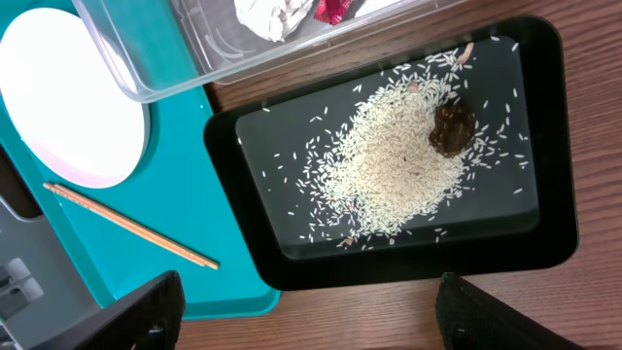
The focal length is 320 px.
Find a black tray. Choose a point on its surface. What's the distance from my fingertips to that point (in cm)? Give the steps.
Where the fingertips would meet: pixel (307, 289), depth ≈ 9.5 cm
Black tray: pixel (515, 234), depth ≈ 27.7 cm
Forward = object depth - fingertip depth = 27.7 - 9.5 = 18.2 cm
Right of the fingertips ≈ 18.4 cm
Down from the fingertips ≈ 1.9 cm
Total distance = √(forward² + right² + down²) = √(18.2² + 18.4² + 1.9²) = 26.0 cm
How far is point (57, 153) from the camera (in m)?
0.38
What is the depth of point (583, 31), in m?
0.22
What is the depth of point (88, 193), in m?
0.40
